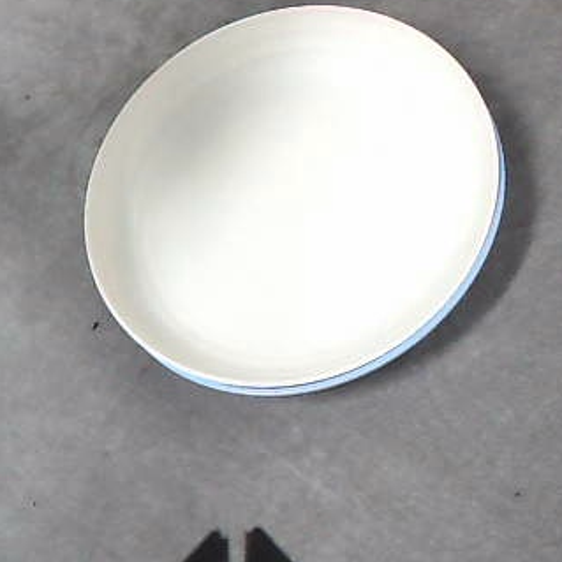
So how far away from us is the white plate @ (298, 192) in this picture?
40.7 centimeters
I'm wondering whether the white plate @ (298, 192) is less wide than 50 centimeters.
yes
